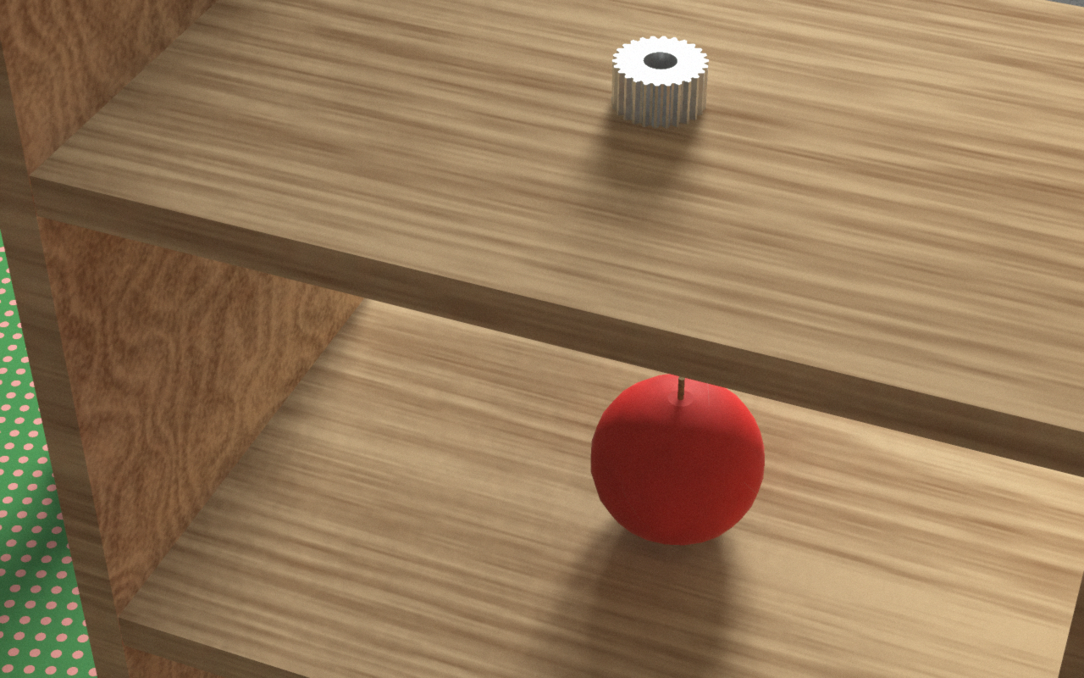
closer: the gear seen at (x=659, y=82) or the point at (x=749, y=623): the gear seen at (x=659, y=82)
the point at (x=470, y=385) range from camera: 86.0 centimetres
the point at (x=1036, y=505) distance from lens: 80.0 centimetres
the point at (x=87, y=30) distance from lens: 63.7 centimetres
